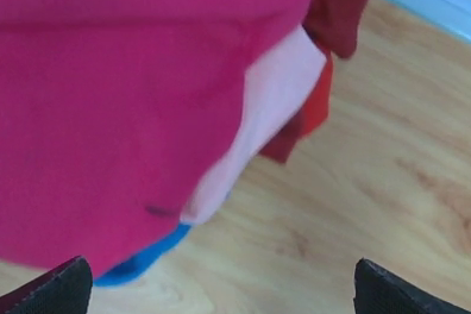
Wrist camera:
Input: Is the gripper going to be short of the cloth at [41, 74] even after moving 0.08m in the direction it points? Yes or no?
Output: Yes
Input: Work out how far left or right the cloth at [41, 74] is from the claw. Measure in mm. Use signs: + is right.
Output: -90
